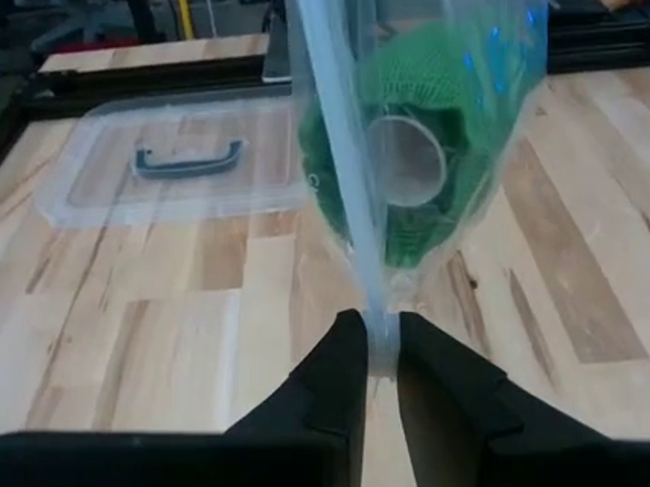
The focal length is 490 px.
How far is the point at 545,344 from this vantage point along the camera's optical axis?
0.317 metres

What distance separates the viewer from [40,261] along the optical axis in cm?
40.7

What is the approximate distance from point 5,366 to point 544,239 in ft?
1.325

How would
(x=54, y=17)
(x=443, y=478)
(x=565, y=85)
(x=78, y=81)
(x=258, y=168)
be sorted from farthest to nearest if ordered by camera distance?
1. (x=54, y=17)
2. (x=78, y=81)
3. (x=565, y=85)
4. (x=258, y=168)
5. (x=443, y=478)

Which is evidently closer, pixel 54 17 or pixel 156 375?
pixel 156 375

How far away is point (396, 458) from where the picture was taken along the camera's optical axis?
27.4 centimetres

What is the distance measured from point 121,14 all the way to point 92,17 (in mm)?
158

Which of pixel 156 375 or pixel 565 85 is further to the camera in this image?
pixel 565 85

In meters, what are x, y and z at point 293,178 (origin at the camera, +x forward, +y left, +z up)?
(0.456, 0.029, 0.059)

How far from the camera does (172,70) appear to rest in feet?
1.947

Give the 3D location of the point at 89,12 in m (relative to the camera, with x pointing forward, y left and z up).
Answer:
(2.566, 1.232, 1.204)

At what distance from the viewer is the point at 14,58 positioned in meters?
2.772

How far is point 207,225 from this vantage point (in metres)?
0.420

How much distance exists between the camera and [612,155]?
1.456ft

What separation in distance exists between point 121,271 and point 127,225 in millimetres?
53

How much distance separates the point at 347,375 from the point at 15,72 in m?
3.214

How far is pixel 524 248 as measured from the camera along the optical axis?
1.230 feet

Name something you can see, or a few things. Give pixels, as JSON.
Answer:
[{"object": "clear lid", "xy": [172, 163]}]
